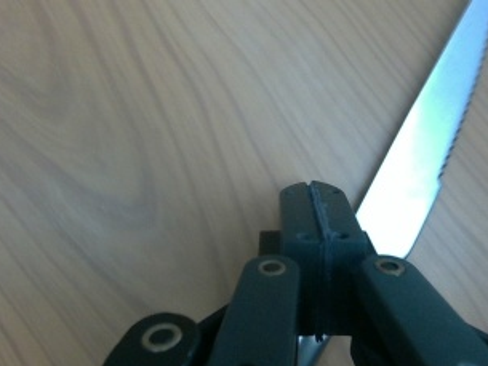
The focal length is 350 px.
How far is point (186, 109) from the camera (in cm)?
11.6
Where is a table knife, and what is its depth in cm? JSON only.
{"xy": [424, 151], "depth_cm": 11.4}
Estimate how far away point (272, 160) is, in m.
0.115
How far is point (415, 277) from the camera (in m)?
0.066
